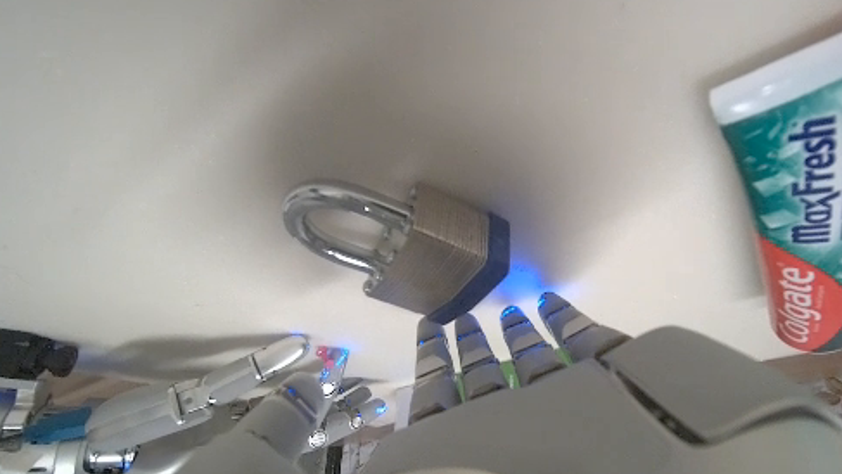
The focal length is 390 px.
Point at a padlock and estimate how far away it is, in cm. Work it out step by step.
Location: (400, 251)
Edges: (285, 195), (500, 281)
Span in pixels = sqrt((500 - 285)^2 + (281 - 195)^2) = 232 px
Physical span ≈ 7.1 cm
Distance = focal length * physical span / span in pixels = 390 * 7.1 / 232 = 11.9 cm
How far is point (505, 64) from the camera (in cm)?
8.9
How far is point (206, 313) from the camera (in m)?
0.203
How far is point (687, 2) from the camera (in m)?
0.079
